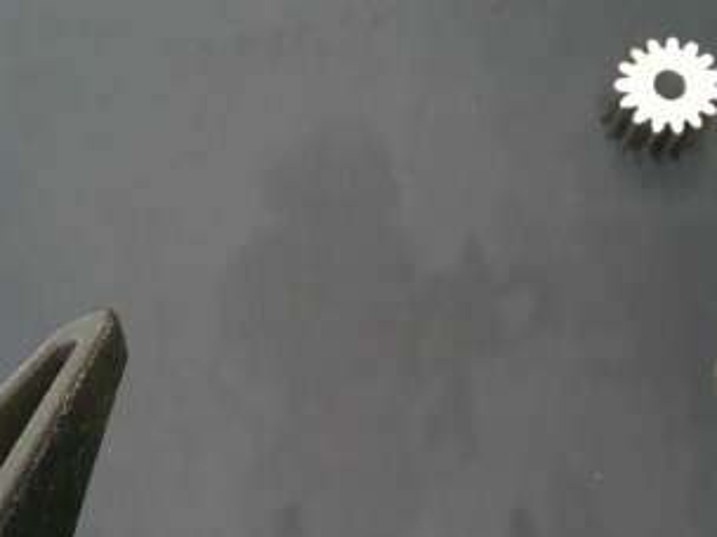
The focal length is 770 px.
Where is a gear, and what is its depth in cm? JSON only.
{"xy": [666, 95], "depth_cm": 37.7}
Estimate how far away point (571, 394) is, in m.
0.37
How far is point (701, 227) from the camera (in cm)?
38.1
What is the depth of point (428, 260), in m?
0.39
